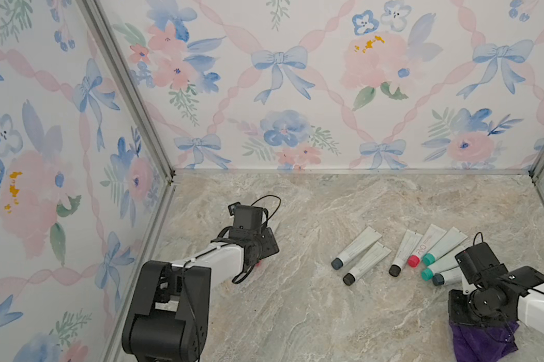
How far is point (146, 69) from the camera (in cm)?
99.2
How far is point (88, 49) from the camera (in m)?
0.877
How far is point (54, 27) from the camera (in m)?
0.768
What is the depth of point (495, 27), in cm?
92.2
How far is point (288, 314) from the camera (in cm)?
93.5
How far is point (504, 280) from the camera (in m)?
0.613
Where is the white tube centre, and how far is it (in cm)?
(370, 236), 107.5 cm
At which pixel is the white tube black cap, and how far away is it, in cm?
(395, 268), 98.7 cm
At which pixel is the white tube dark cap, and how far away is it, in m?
(379, 252), 1.035 m
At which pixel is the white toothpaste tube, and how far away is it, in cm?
(453, 236), 107.1 cm
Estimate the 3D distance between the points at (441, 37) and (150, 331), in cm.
88.4
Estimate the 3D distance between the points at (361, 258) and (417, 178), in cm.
36.1
